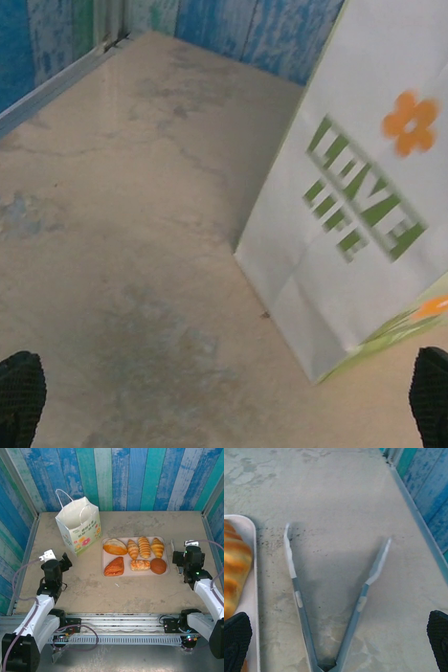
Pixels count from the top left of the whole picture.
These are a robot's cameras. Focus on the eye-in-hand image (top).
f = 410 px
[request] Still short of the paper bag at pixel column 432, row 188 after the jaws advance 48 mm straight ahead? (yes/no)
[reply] Yes
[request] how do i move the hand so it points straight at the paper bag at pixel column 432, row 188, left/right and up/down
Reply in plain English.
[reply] Jog 81 mm right and 15 mm up.
